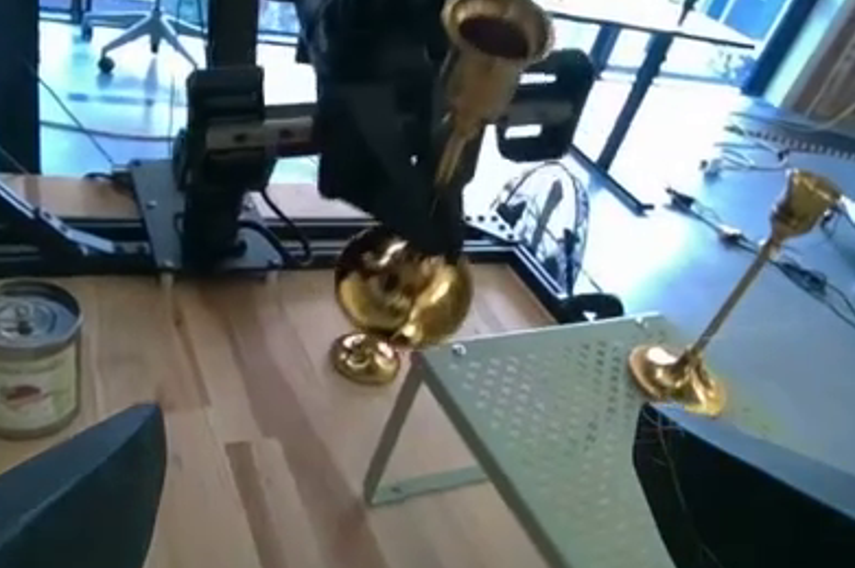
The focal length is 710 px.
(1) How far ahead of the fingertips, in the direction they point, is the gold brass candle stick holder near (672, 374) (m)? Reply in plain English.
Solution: Measured along the approach axis, the fingertips are short of the gold brass candle stick holder near (672, 374) by 0.326 m.
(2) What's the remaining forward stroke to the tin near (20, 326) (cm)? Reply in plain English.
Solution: Measured along the approach axis, the fingertips are short of the tin near (20, 326) by 34.7 cm.
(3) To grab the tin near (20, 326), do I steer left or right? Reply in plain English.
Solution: Relative to the end effector, the tin near (20, 326) falls on the left.
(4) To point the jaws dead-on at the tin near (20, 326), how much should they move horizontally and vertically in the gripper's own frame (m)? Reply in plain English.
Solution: To line the gripper up with the tin near (20, 326) in its own frame, it should move 0.234 m left and 0.125 m down.
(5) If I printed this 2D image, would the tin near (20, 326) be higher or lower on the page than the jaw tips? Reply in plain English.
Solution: In the 2D image, the tin near (20, 326) appears higher than the jaw tips.
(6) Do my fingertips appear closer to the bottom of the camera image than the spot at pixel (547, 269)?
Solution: Yes.
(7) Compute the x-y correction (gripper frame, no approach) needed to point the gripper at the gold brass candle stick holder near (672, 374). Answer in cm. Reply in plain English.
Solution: The in-plane displacement from the gripper axis to the gold brass candle stick holder near (672, 374) amounts to 20.3 cm right and 15.0 cm down.
